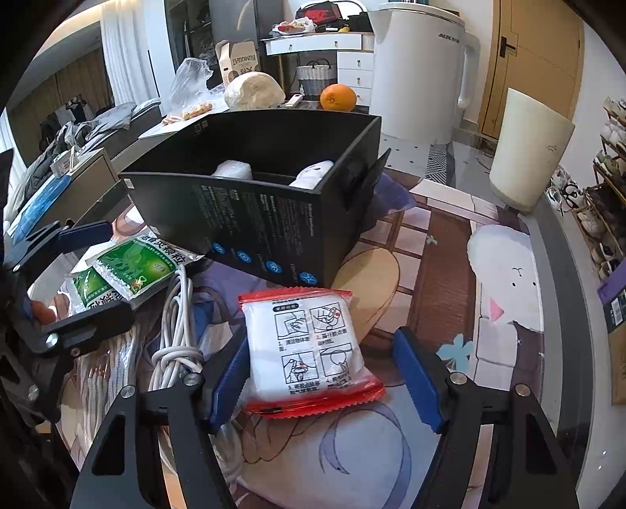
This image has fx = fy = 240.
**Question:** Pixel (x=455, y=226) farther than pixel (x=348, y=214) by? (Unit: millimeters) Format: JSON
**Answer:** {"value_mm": 48}

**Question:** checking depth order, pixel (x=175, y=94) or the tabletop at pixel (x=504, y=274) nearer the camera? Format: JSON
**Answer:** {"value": "tabletop at pixel (x=504, y=274)"}

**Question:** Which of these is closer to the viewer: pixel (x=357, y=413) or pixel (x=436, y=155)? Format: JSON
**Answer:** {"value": "pixel (x=357, y=413)"}

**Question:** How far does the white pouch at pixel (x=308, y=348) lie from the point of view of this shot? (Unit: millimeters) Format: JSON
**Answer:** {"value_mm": 100}

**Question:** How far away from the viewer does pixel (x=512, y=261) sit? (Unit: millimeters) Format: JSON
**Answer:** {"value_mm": 157}

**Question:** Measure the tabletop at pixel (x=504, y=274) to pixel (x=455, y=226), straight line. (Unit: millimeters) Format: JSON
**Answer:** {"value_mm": 59}

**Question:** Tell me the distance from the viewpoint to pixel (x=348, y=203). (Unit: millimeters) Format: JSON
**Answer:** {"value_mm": 126}

